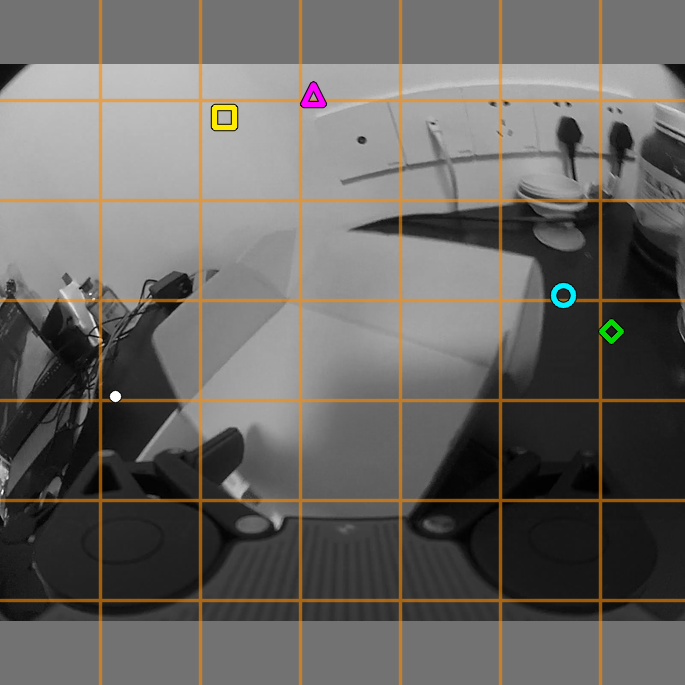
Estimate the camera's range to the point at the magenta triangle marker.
0.271 meters

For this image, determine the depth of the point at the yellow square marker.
0.295 meters

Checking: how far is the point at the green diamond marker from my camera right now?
0.181 meters

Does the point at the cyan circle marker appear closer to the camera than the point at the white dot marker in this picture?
yes

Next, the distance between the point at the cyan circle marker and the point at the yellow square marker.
0.427 meters

